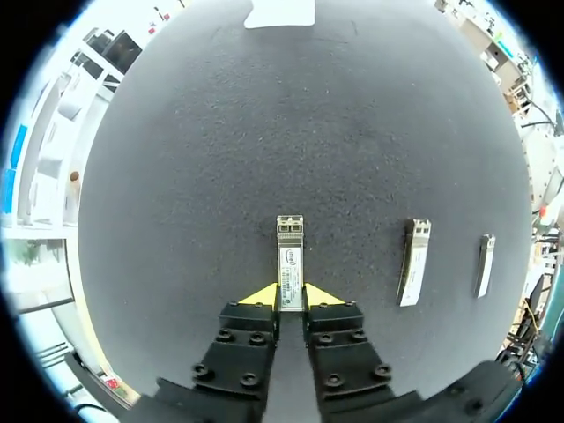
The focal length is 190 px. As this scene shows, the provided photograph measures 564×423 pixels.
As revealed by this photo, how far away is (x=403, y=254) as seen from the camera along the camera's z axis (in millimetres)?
102

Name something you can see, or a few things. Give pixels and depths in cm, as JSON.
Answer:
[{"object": "small silver optical module", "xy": [289, 256], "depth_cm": 9.8}]

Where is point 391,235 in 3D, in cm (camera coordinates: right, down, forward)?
(6.3, 1.3, 10.4)

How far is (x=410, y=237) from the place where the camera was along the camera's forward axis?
0.098m

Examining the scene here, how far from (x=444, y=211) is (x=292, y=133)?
123mm

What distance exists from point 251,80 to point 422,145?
14.2 cm

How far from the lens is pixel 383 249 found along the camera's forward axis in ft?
0.339

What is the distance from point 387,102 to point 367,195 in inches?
3.14

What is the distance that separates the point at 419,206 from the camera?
103mm

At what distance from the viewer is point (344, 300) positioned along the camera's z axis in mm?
102

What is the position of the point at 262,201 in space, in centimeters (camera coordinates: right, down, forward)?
(-1.7, -0.8, 11.0)

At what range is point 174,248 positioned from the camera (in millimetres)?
112

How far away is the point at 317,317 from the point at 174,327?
121 mm

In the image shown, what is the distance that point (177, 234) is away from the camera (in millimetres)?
113

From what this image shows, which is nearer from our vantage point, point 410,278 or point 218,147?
point 410,278

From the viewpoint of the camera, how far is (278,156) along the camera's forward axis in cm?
11.1
